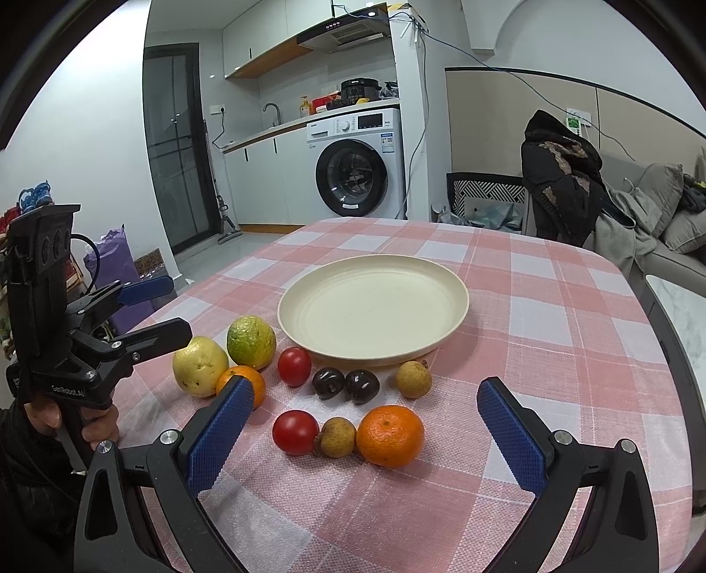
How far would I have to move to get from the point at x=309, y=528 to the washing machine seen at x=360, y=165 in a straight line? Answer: 168.7cm.
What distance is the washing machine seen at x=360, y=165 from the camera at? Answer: 149.4cm.
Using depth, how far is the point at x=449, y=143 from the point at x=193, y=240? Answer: 237.2cm.
